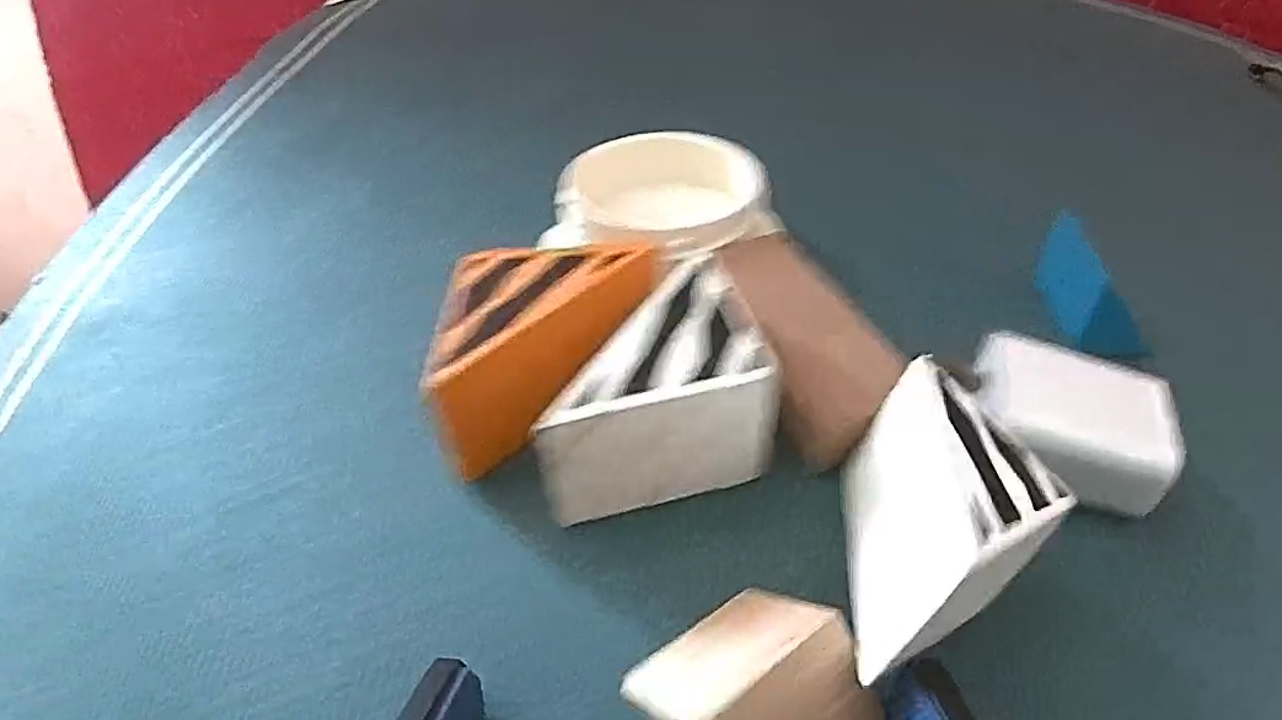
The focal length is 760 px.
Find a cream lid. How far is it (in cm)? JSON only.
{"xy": [664, 192], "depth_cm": 19.1}
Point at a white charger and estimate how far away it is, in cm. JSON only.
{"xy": [1093, 413], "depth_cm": 14.0}
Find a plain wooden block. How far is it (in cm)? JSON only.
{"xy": [762, 715], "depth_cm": 10.8}
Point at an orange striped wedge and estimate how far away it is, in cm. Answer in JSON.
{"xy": [526, 347], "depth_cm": 14.3}
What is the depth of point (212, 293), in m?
0.199
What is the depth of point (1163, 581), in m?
0.142
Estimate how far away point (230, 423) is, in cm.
16.6
